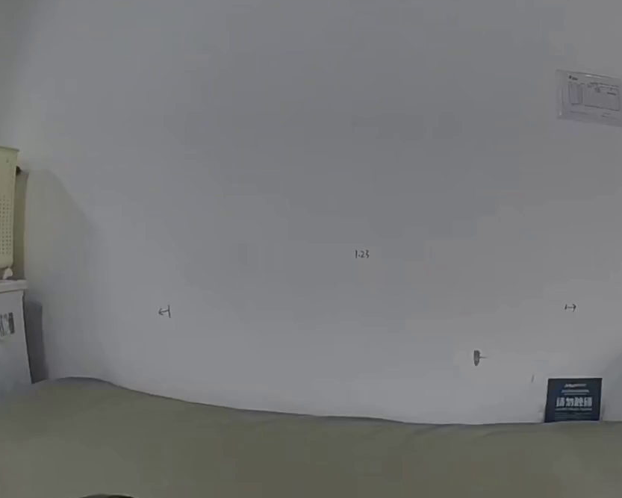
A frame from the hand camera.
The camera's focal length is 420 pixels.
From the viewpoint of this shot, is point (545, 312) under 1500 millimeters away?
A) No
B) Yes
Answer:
B)
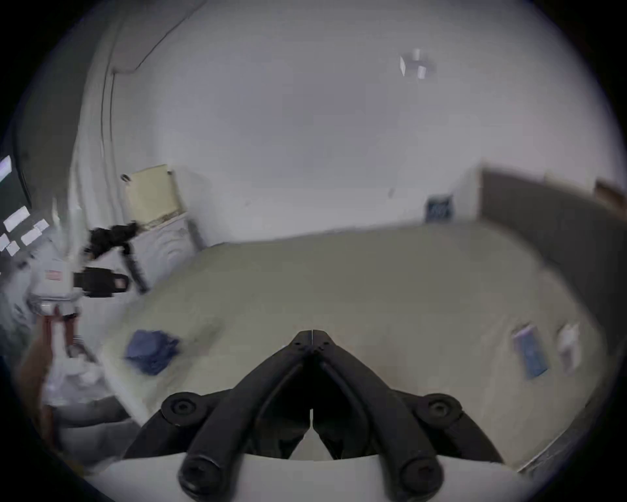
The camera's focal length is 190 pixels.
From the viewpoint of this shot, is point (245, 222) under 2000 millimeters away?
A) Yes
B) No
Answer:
A)
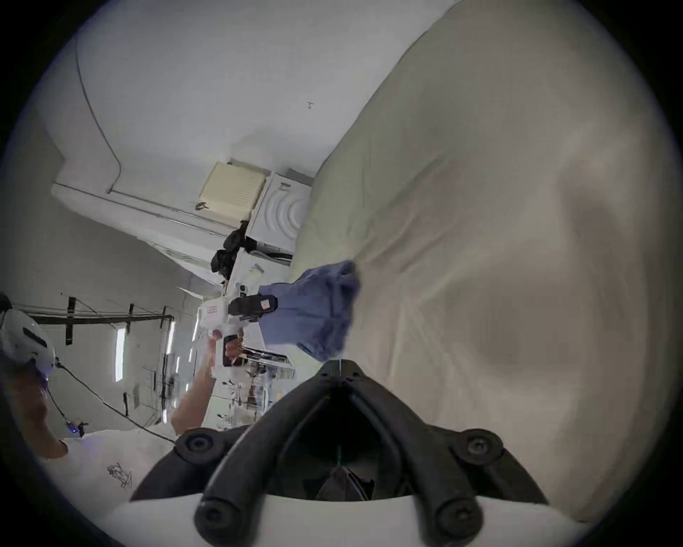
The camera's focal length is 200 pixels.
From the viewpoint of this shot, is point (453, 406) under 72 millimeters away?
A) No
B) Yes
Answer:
A)
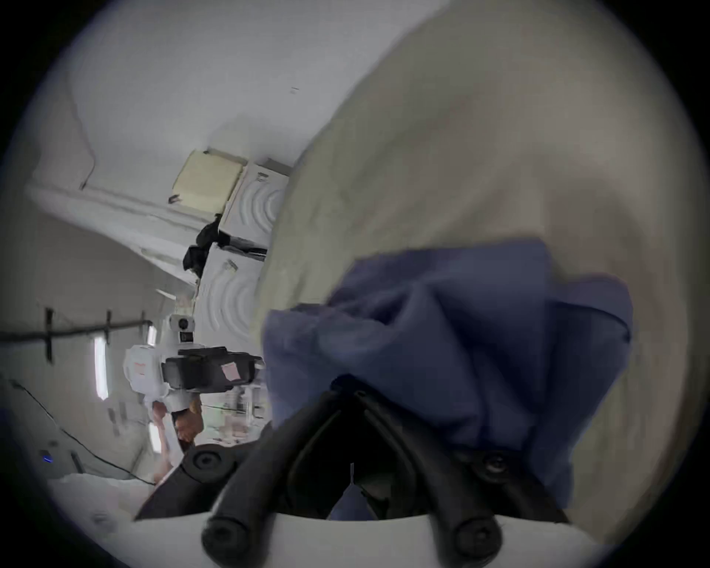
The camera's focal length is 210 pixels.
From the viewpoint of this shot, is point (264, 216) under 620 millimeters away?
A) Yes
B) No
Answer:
B)
